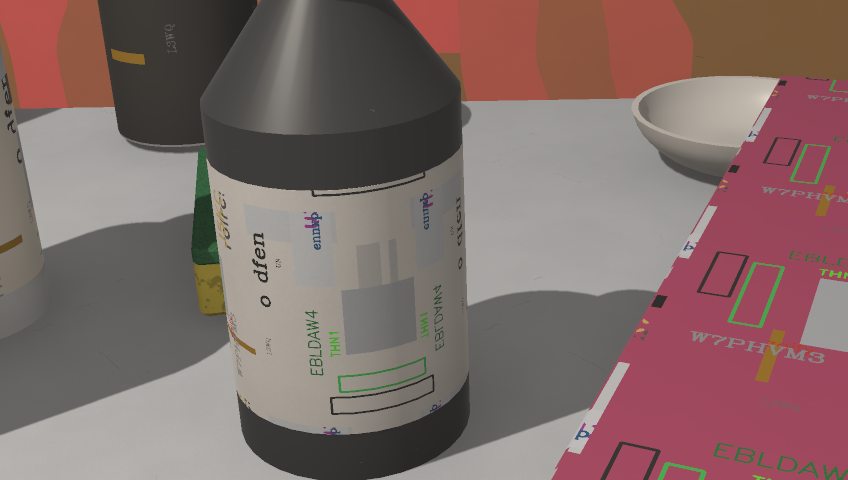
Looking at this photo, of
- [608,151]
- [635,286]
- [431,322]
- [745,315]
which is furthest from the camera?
[608,151]

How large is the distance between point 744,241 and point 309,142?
0.12 meters

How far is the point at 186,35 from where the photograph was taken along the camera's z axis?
0.52 metres

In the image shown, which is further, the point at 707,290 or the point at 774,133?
the point at 774,133

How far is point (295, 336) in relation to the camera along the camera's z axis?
0.952 feet

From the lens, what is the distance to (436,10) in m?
0.81

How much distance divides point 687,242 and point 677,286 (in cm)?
2.6

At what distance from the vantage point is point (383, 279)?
0.28 metres

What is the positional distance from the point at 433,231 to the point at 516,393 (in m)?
0.08

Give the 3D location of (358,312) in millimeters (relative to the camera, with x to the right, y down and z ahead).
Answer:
(-16, 18, 286)

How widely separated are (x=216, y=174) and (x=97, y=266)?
0.17 m

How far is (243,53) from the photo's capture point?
27.9 centimetres

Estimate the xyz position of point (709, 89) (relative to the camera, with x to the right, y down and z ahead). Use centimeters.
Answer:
(13.4, -7.0, 53.7)

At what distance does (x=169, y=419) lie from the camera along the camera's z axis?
33.8cm

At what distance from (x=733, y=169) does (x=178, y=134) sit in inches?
11.25

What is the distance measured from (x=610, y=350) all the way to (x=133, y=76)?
0.28 metres

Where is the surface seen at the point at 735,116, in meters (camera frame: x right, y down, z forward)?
(0.145, -0.057, 0.533)

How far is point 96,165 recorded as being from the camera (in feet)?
1.75

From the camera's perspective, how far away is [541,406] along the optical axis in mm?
336

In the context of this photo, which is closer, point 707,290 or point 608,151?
point 707,290

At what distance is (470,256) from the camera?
0.43 metres

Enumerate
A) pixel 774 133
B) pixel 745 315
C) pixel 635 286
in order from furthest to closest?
pixel 635 286
pixel 774 133
pixel 745 315

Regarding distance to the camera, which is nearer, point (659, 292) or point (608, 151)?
point (659, 292)
